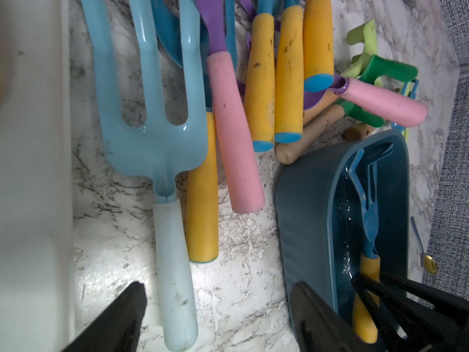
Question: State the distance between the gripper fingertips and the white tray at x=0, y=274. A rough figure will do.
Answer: 11 cm

